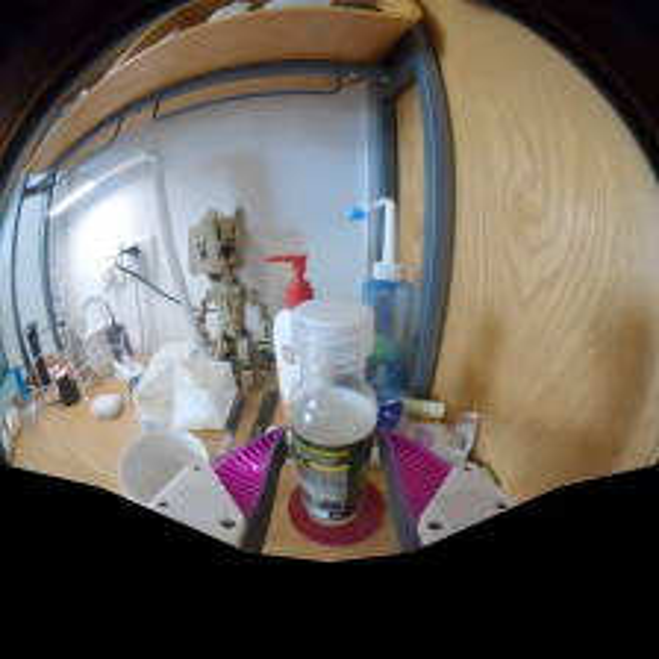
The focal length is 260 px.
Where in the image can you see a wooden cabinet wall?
(545,236)

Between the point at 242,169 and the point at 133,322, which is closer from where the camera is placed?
the point at 242,169

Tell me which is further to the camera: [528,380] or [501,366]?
[501,366]

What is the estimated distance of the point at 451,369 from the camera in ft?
0.930

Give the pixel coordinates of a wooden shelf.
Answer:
[280,45]

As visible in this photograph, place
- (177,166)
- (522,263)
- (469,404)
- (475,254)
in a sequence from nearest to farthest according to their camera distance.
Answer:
1. (522,263)
2. (475,254)
3. (469,404)
4. (177,166)

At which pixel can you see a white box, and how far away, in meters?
(195, 392), 0.260 meters

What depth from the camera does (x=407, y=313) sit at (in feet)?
1.022

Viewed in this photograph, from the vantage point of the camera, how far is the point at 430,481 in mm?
85

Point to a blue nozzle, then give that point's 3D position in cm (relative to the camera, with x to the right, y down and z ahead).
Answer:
[357, 213], at (3.1, -13.6, 28.2)

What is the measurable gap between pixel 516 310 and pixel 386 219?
0.182 m

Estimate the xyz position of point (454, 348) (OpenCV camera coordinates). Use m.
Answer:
(0.144, 0.024, 0.276)

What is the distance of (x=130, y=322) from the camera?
0.429m

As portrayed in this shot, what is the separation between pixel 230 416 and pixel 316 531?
0.197 m

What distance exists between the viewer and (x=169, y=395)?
270 mm

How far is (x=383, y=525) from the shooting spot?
17.1 cm

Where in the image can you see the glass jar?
[333,442]

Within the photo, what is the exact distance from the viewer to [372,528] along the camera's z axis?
0.555 ft

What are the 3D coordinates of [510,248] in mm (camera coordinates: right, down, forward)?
(153, -68, 171)

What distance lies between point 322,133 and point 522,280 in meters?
0.414

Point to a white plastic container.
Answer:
(325, 333)

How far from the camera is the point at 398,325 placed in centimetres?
31.4

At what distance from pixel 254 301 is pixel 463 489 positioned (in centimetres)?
30.9
